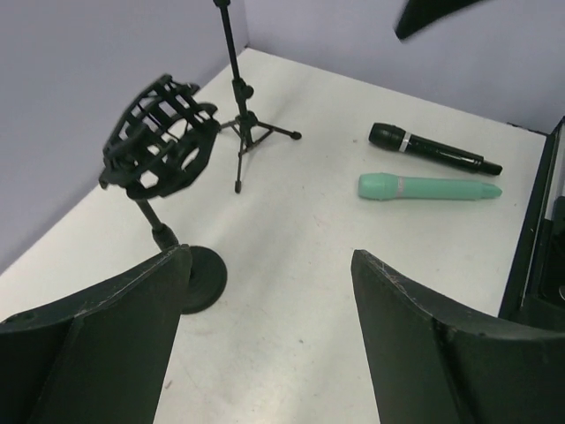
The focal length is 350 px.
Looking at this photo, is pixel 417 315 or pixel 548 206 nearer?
pixel 417 315

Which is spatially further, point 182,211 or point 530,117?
point 530,117

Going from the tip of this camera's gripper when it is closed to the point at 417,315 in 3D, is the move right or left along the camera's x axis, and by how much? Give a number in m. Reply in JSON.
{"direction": "right", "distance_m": 0.036}

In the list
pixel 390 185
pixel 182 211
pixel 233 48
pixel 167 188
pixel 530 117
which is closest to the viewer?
pixel 167 188

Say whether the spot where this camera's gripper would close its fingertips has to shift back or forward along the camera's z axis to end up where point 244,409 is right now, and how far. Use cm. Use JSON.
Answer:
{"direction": "forward", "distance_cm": 28.9}

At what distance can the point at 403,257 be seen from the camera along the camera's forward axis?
1.776 ft

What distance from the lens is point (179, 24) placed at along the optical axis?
69.6cm

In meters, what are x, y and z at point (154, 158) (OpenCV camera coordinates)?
(-0.094, -0.043, 0.260)

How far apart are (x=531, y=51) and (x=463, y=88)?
13.2 centimetres

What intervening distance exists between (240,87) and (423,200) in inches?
14.18

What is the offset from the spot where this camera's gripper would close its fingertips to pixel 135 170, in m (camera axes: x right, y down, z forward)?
(-0.104, -0.051, 0.110)

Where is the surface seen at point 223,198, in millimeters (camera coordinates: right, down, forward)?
(-102, -32, 627)

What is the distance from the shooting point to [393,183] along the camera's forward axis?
57.7 cm

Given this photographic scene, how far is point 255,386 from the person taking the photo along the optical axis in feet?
1.485

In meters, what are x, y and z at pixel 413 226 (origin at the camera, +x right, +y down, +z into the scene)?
(0.219, 0.018, 0.570)

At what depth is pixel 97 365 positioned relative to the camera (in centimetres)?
7.8

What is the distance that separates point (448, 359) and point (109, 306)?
7.5cm

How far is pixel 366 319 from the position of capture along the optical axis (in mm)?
122

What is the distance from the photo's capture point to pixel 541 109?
27.08 inches

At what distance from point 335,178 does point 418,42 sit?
1.164 ft

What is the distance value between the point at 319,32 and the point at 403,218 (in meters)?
0.504

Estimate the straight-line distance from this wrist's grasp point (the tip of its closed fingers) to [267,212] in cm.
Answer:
45.6

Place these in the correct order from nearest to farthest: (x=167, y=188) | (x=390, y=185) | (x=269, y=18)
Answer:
(x=167, y=188) → (x=390, y=185) → (x=269, y=18)

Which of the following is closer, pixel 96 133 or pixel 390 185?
pixel 390 185

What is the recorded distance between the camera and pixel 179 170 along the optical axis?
0.276 meters

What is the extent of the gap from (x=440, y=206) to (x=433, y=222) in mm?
37

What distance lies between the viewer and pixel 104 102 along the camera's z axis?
620 millimetres
